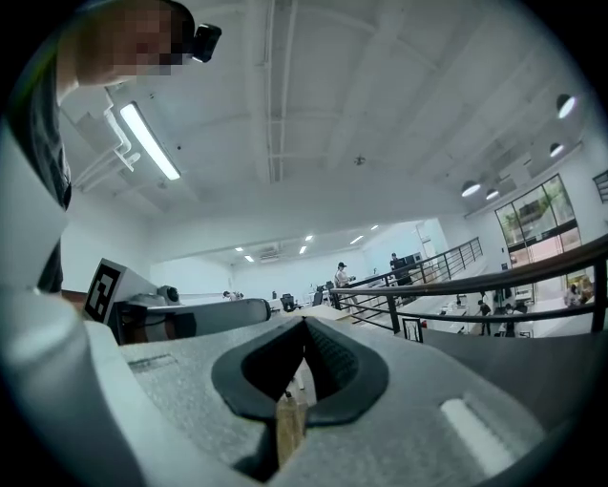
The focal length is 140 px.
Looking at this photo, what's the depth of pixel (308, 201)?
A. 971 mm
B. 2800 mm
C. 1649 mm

B.

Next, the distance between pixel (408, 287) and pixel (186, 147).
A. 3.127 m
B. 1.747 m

A.

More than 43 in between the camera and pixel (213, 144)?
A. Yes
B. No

A.

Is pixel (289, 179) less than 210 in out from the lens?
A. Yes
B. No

A.

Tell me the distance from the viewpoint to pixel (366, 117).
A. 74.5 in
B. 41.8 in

A.

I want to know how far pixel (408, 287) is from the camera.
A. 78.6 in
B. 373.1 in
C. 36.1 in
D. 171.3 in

C.

